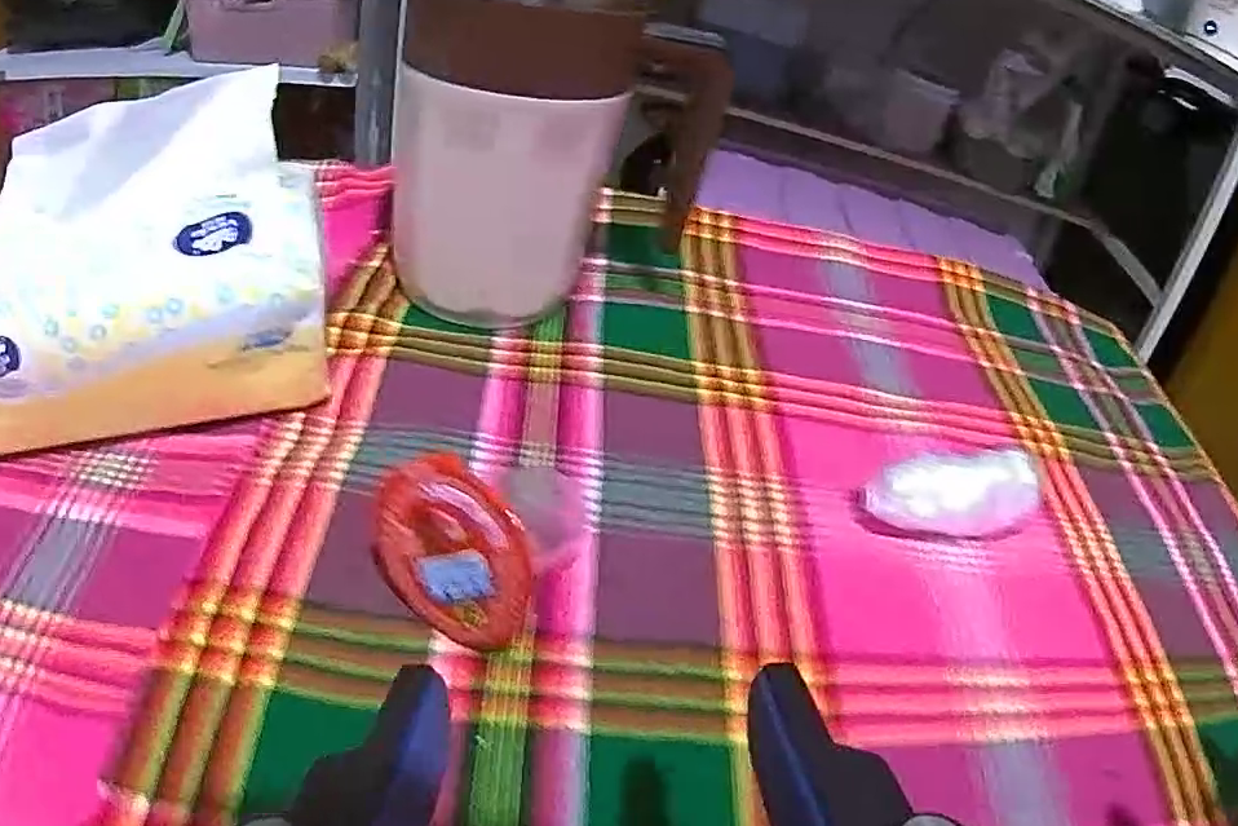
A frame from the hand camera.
Input: Hey, how wide's the round red foil lid? (Unit: cm) Leave out the unit.
Output: 4.8
Input: What is the distance between the camera and the round red foil lid? (Unit: cm) Leave out the unit.
Output: 18.4
